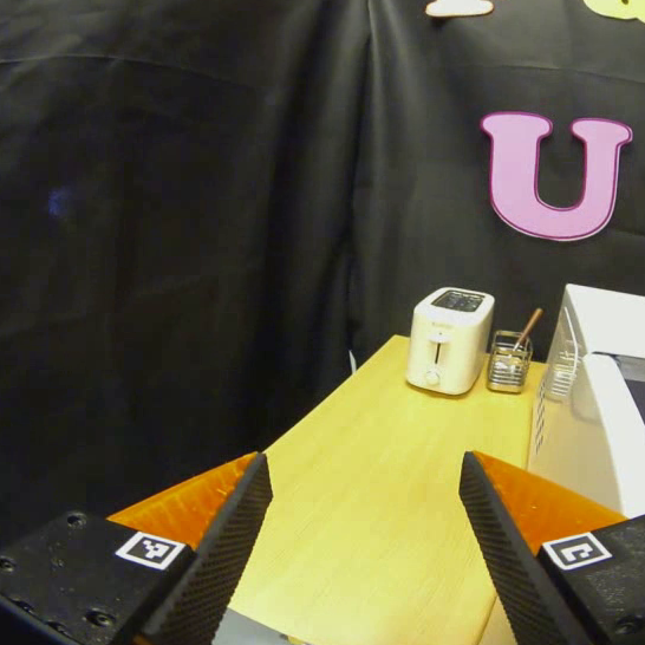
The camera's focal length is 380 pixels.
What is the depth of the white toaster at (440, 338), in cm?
64.5
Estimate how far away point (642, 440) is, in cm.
17.1
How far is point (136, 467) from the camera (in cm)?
44.2
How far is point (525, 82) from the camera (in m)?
0.640
